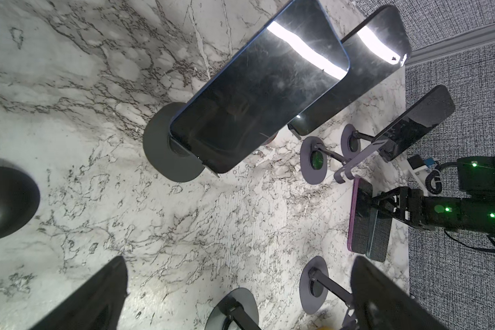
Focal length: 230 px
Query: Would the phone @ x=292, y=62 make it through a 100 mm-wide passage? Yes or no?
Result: Yes
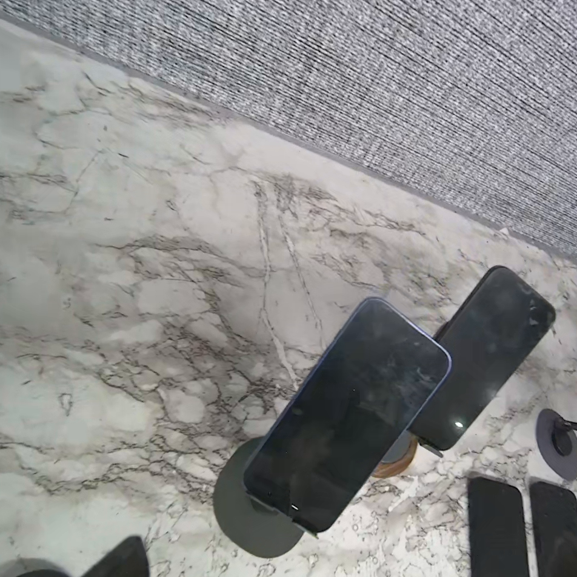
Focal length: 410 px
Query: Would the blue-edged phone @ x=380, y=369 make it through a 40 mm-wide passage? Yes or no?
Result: No
